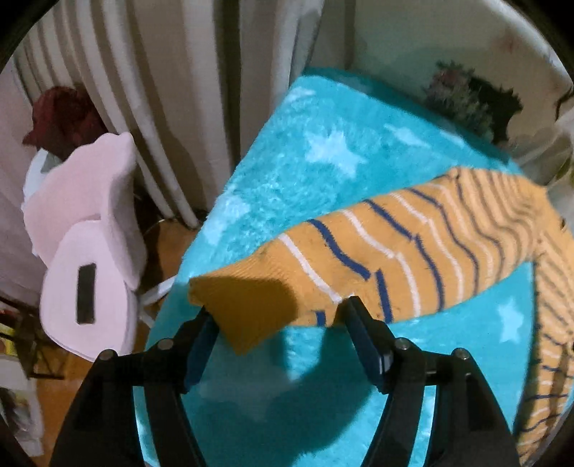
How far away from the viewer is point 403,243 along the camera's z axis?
0.128m

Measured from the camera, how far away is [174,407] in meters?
0.043

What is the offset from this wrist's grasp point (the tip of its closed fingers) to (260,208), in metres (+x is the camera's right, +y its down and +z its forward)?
(-0.015, -0.055, 0.009)

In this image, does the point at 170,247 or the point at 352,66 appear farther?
the point at 170,247

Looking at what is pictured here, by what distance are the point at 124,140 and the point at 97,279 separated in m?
0.355

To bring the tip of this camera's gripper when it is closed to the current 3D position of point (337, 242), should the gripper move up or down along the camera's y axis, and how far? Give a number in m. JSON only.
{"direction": "up", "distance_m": 0.034}

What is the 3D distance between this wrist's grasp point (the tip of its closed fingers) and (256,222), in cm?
4.9

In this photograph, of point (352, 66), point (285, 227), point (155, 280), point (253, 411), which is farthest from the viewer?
point (155, 280)

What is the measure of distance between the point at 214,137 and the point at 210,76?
148 millimetres

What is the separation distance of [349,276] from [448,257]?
82mm

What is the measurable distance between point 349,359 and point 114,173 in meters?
0.488

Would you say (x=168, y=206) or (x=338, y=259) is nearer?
(x=338, y=259)

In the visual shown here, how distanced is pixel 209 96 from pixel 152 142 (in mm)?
299

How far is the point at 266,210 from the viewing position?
0.139 m

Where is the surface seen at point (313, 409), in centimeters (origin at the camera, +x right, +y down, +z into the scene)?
(1.5, 9.2, 9.4)

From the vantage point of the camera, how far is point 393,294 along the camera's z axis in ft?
0.380

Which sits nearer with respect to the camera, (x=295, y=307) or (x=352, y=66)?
(x=295, y=307)

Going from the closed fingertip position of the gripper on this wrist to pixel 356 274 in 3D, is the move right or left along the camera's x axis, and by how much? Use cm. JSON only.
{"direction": "right", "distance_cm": 4.0}

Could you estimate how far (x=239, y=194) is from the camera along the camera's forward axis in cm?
14.4

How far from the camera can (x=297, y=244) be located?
0.380ft

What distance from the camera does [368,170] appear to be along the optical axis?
0.161m

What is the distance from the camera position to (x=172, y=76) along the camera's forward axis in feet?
1.161

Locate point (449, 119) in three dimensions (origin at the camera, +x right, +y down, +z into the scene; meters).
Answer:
(0.244, -0.180, 0.221)

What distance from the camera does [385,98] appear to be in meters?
0.226

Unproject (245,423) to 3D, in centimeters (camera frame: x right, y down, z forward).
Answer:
(-2.1, 9.9, 8.8)

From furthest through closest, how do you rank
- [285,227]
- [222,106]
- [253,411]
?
[222,106] → [285,227] → [253,411]

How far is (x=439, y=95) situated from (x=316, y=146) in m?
0.220
